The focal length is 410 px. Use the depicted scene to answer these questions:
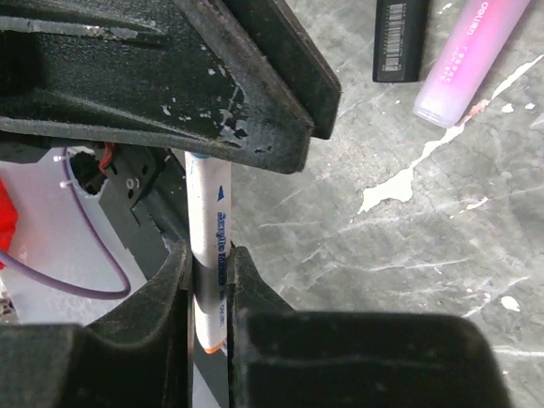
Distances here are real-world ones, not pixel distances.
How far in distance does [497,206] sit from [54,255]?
51.0 centimetres

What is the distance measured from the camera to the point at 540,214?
0.663 ft

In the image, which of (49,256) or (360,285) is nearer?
(360,285)

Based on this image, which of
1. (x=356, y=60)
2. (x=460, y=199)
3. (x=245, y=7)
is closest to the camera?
(x=245, y=7)

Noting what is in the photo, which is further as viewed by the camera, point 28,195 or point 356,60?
point 28,195

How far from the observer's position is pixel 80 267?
48.1cm

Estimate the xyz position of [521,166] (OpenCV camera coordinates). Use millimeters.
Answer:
(117, -18, 203)

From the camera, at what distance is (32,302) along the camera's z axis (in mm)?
598

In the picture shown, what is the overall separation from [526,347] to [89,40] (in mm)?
236

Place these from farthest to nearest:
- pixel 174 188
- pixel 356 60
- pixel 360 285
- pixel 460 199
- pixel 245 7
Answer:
pixel 174 188 > pixel 360 285 > pixel 356 60 > pixel 460 199 > pixel 245 7

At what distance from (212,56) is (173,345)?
5.6cm

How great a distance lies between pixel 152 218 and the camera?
37.5cm

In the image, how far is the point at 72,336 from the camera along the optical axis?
0.122 ft

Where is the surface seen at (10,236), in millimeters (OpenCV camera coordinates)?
(-407, 51, 595)

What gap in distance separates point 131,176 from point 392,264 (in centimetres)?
24.8

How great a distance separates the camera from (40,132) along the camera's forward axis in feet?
0.302

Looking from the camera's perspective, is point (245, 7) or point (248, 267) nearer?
point (245, 7)

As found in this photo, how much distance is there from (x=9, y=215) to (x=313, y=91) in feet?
2.040

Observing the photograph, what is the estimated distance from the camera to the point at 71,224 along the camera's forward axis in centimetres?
47.4

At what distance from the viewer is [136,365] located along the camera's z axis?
48 millimetres

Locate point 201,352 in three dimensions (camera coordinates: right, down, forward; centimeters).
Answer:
(-6.4, 13.3, 36.1)

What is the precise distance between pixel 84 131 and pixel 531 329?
224mm

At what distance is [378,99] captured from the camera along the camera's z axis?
23.8 cm
